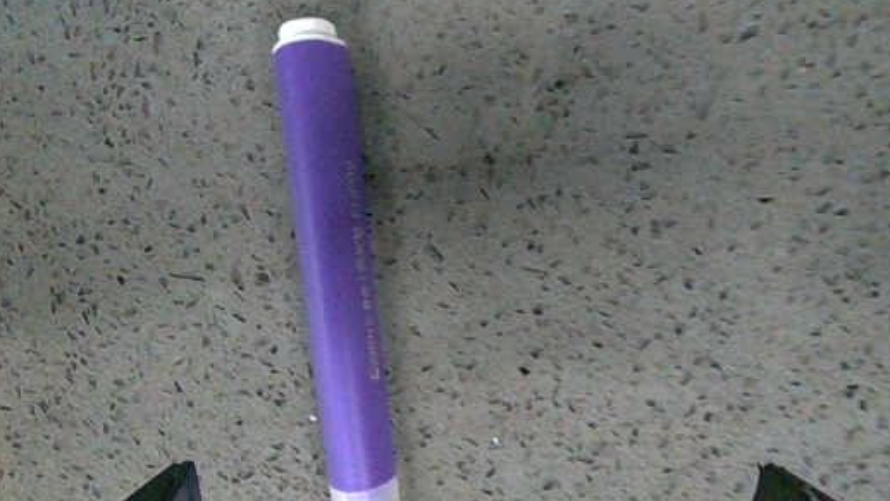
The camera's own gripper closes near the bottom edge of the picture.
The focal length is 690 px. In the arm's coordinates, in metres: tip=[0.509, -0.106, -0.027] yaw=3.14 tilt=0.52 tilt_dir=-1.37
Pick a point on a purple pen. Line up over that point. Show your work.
Purple pen: at (321, 123)
Spot straight below the gripper: (469, 440)
Gap right in the image ≈ -0.031 m
Gap up in the image ≈ 0.066 m
Image right, in the arm's axes = (cos(yaw), sin(yaw)) = (cos(3.14), sin(3.14)) = (-1.000, 0.002)
Image up, in the arm's axes = (-sin(yaw), cos(yaw)) = (-0.002, -1.000)
Move = gap right × image right + gap up × image up = -0.031 × (-1.000, 0.002) + 0.066 × (-0.002, -1.000) = (0.031, -0.066) m
Target = tip + move = (0.509, -0.106) + (0.031, -0.066) = (0.540, -0.172) m
Distance to move = √(0.031² + (-0.066)²) = 0.073 m
Lined up before the move (within 0.02 m)? 0.073 ≥ 0.02, so no
